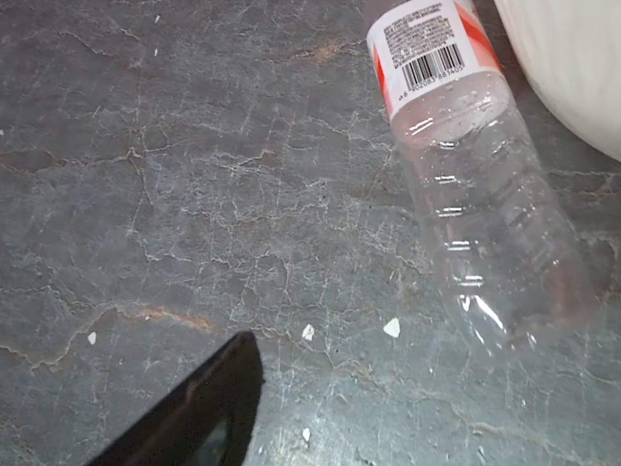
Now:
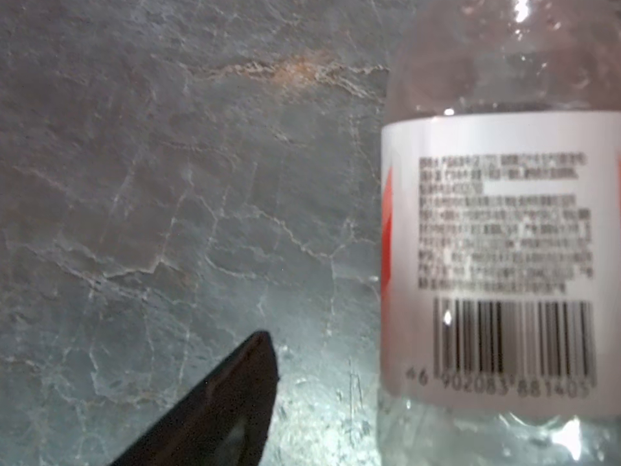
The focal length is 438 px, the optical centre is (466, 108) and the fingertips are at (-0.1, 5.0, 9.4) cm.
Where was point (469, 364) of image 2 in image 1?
[420, 79]
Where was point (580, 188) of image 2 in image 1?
[442, 13]
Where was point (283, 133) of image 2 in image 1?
[321, 80]
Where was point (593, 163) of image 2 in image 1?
[444, 4]
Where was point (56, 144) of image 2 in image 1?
[212, 110]
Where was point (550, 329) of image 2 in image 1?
[444, 56]
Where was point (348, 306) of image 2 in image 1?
[357, 152]
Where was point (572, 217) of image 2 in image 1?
[441, 21]
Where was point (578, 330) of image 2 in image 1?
[453, 53]
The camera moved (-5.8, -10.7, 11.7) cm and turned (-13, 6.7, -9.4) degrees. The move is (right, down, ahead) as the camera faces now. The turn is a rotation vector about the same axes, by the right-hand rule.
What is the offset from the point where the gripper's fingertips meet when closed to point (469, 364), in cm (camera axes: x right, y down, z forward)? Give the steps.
In image 1: (420, 79)
Lens distortion: small
With the camera's turn undone = (420, 79) rotated by (13, -6.7, 9.4) degrees = (378, -38)
Parallax in y = -38 - 364 = -402 px
Pixels from centre = -38 - 108 = -146 px
Depth = (focal length × move down - pixels from centre × move ahead) / parallax = (438 × (-10.7) - (-146) × 11.7) / (-402) = (-4686.6 - (-1708.2)) / (-402) = -2978.4 / (-402) = 7.4 cm
Right of the camera ≈ 0.0 cm
Down from the camera ≈ 4.1 cm
From the fingertips = (right, down, depth) - fingertips = (0.0, 4.1, 7.4) - (-0.1, 5.0, 9.4) = (0.1, -0.9, -2.0) cm
If I closed now, would that point be between the fingertips? maybe
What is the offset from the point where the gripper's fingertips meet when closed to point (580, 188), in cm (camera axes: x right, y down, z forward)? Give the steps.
In image 1: (442, 13)
Lens distortion: small
With the camera's turn undone = (442, 13) rotated by (13, -6.7, 9.4) degrees = (412, -107)
Parallax in y = -107 - 188 = -295 px
Pixels from centre = -107 - 108 = -215 px
Depth = (focal length × move down - pixels from centre × move ahead) / parallax = (438 × (-10.7) - (-215) × 11.7) / (-295) = (-4686.6 - (-2515.5)) / (-295) = -2171.1 / (-295) = 7.4 cm
Right of the camera = (x - centre x) × depth / focal length = (580 - 466) × 7.4 / 438 = 1.9 cm
Down from the camera = (y - centre y) × depth / focal length = (188 - 108) × 7.4 / 438 = 1.4 cm
From the fingertips = (right, down, depth) - fingertips = (1.9, 1.4, 7.4) - (-0.1, 5.0, 9.4) = (2.0, -3.6, -2.0) cm
If I closed now, would that point be between the fingertips? no
